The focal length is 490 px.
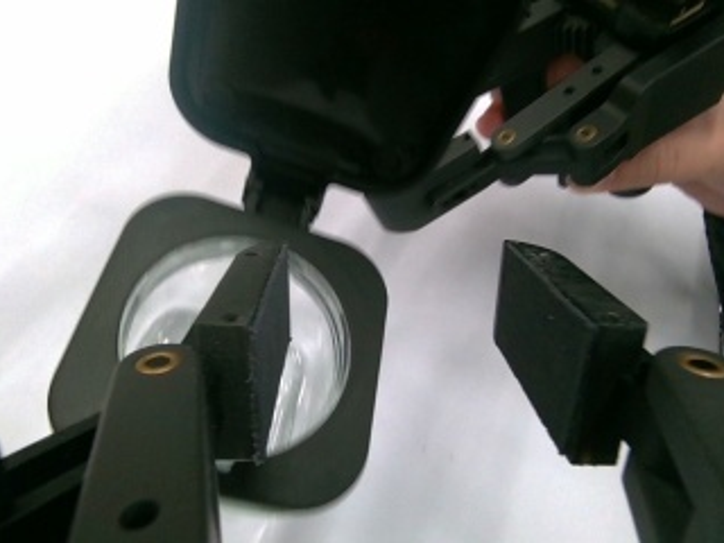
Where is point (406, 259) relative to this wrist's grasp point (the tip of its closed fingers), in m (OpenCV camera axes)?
(0.016, -0.008, 0.142)

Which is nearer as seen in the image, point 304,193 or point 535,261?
point 535,261

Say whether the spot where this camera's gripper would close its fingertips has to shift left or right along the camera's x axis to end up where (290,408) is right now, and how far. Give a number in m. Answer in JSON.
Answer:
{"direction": "left", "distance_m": 0.024}

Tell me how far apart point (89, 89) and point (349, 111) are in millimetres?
177

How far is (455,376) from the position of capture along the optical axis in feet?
0.764

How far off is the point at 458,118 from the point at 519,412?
0.162 m

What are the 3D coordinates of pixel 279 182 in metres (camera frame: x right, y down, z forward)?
(-0.024, -0.026, 0.141)

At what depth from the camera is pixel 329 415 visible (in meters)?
0.121

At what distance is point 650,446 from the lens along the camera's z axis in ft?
0.227

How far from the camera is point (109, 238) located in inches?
8.08

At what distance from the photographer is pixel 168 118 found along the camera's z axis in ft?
0.798

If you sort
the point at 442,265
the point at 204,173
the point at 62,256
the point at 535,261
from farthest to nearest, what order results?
the point at 442,265
the point at 204,173
the point at 62,256
the point at 535,261

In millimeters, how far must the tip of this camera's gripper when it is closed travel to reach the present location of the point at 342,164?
42

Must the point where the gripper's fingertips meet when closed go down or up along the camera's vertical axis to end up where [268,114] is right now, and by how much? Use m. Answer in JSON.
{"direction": "up", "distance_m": 0.043}

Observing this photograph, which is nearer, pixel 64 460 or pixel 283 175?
pixel 64 460

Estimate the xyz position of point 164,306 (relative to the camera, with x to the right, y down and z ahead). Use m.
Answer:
(-0.051, 0.009, 0.125)

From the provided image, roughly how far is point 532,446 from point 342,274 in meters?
0.147

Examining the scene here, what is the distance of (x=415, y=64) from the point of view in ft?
0.375

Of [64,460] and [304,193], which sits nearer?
[64,460]

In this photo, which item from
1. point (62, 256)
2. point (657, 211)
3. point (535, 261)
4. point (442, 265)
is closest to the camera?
point (535, 261)

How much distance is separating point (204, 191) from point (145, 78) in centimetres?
7.4

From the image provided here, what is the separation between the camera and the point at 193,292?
0.425 feet

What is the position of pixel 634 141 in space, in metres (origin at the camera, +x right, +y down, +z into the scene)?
(0.080, -0.038, 0.147)

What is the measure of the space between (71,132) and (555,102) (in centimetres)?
20.6

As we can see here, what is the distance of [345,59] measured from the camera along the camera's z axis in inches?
4.54

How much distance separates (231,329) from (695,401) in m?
0.062

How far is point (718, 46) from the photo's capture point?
0.136m
